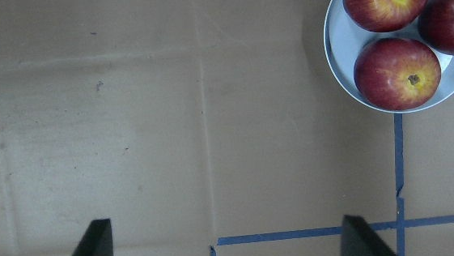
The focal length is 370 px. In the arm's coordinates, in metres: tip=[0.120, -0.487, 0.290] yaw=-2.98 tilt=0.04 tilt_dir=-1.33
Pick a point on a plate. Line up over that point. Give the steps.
Plate: at (345, 38)
Spot straight below the gripper: (208, 125)
Error right in the picture: about 0.158 m
Error up in the picture: about 0.101 m
Picture right, in the arm's axes = (cos(yaw), sin(yaw)) = (cos(-2.98), sin(-2.98)) = (-0.987, -0.161)
Picture up, in the arm's axes = (-sin(yaw), cos(yaw)) = (0.161, -0.987)
Move = error right * picture right + error up * picture up = 0.158 * (-0.987, -0.161) + 0.101 * (0.161, -0.987) = (-0.140, -0.125) m
Target = tip + move = (0.120, -0.487) + (-0.140, -0.125) = (-0.020, -0.612) m
Distance to move = sqrt((-0.140)^2 + (-0.125)^2) = 0.188 m
Lined up before the move (within 0.02 m)? 0.188 >= 0.02, so no
